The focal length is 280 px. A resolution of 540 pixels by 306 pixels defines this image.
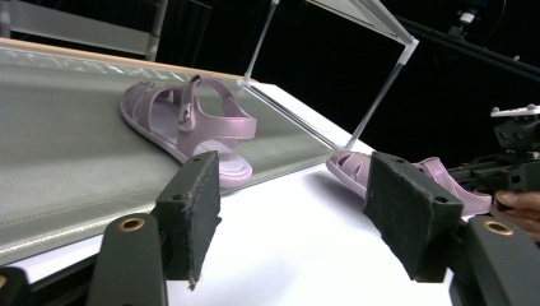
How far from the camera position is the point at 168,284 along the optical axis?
0.531ft

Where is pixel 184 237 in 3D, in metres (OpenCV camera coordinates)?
(-0.023, 0.022, 0.072)

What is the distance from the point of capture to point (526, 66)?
3.121ft

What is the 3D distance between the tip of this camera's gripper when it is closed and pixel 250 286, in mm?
110

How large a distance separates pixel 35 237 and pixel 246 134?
14.8 cm

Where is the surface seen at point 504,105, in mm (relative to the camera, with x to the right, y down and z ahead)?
(858, -176, 1002)

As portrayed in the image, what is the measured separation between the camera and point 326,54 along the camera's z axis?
1.374 m

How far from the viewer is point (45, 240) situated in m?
0.148

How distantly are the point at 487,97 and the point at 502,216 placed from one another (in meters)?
0.935

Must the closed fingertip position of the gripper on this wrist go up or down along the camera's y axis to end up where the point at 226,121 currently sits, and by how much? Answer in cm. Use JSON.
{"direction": "up", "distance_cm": 3.2}

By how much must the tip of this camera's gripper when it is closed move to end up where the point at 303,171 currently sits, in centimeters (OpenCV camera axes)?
(3.4, 1.6, 24.2)

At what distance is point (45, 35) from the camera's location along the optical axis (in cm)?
137.4

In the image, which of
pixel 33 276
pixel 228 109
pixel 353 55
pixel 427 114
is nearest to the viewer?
pixel 33 276

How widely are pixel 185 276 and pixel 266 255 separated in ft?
0.477

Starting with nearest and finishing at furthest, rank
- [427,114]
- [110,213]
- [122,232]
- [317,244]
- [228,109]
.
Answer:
[122,232], [110,213], [317,244], [228,109], [427,114]

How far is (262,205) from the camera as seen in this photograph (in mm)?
261

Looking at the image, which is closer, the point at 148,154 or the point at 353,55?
the point at 148,154

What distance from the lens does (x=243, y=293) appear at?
17.7 cm

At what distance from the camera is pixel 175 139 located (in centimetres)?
26.1

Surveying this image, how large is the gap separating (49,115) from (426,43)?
4.260 feet

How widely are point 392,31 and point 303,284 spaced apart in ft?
0.953

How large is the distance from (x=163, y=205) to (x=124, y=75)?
0.361 metres

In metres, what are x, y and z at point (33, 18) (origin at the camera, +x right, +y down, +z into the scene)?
(-1.129, -0.644, 1.314)

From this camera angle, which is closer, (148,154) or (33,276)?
(33,276)

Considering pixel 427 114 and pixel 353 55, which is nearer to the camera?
pixel 427 114

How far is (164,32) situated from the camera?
73.60 inches

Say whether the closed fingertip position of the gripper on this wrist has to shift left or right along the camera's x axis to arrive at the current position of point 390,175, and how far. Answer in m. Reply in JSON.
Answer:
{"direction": "right", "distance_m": 0.030}
